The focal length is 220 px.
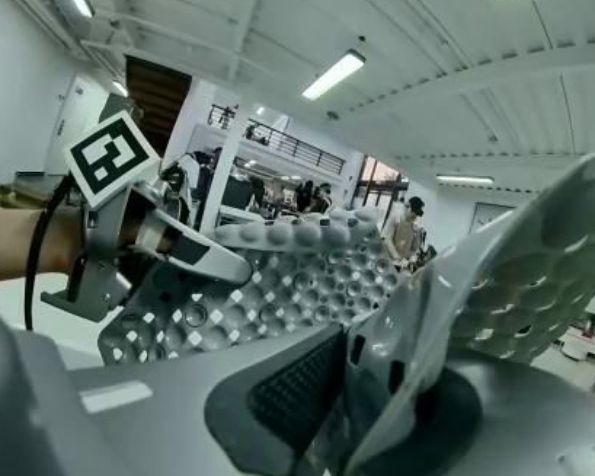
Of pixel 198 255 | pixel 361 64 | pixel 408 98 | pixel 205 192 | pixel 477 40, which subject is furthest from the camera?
pixel 205 192

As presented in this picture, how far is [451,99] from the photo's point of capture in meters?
1.732

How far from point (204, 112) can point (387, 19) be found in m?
4.076

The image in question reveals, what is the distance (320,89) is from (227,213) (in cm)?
222.2

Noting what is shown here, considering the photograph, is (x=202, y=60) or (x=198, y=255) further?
(x=202, y=60)

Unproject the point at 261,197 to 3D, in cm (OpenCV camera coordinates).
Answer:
(-69.8, -75.8, 418.1)

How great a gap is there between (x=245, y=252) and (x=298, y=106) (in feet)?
12.550

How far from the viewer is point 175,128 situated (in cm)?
309.3

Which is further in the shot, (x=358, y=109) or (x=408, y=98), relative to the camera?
(x=358, y=109)

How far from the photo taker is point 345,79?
2250 millimetres

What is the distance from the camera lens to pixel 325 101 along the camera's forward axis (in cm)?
299.2

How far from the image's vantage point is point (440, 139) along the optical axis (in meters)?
2.686

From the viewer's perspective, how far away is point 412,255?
2.155 m

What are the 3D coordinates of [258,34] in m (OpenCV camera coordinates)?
(-0.568, -2.192, 1.898)

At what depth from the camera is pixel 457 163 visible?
3068 millimetres

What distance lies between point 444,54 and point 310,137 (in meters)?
3.634

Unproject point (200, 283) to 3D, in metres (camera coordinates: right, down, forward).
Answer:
(-0.088, 0.040, 0.197)

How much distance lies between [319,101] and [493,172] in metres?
3.190

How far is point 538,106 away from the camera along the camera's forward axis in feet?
3.517

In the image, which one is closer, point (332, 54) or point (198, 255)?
point (198, 255)

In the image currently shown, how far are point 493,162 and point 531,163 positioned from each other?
2.048 feet

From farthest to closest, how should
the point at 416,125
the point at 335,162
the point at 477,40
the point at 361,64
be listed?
the point at 335,162 → the point at 416,125 → the point at 361,64 → the point at 477,40

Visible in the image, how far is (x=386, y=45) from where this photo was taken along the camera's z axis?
4.804ft
